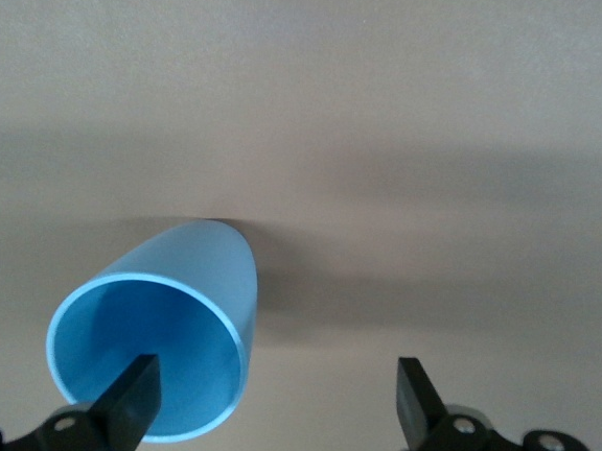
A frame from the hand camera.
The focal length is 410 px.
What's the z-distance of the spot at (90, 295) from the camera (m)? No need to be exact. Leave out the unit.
0.18
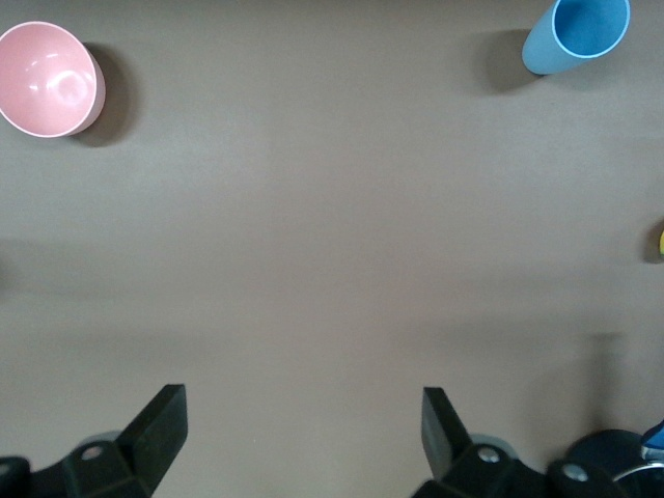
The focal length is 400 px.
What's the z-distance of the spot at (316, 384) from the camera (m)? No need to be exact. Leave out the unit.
0.59
